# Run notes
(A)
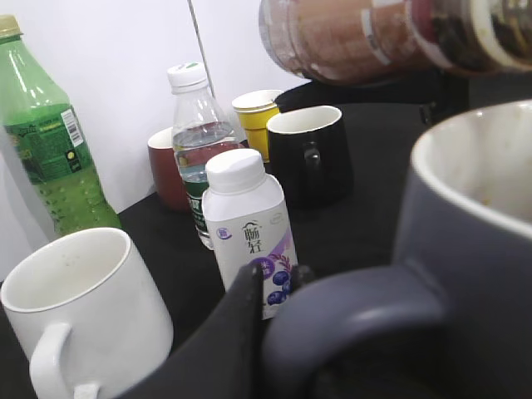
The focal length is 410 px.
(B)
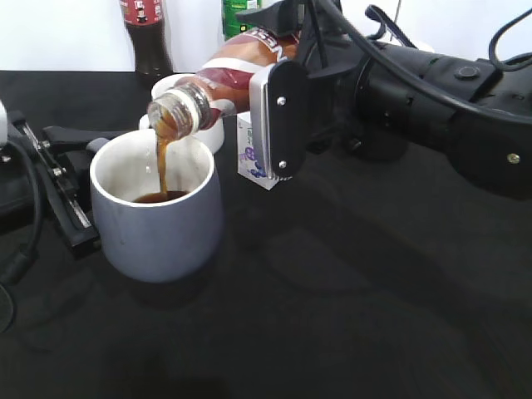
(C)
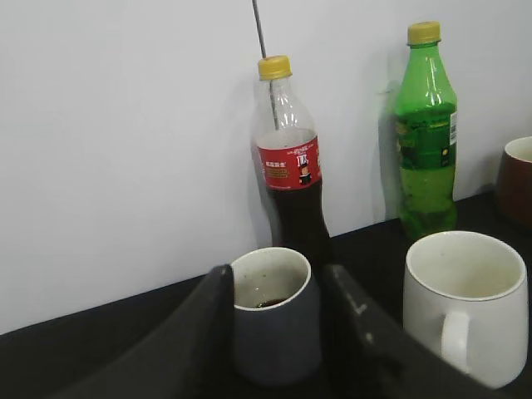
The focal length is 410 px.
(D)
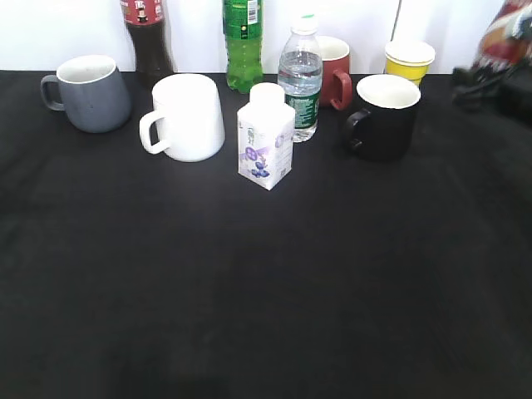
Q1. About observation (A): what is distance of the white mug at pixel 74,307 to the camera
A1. 220mm.

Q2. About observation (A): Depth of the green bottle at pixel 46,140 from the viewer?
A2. 352mm.

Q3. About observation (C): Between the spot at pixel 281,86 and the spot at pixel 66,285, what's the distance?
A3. Just about 307mm.

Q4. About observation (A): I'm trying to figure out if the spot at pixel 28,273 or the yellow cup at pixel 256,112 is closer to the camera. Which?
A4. Going with the spot at pixel 28,273.

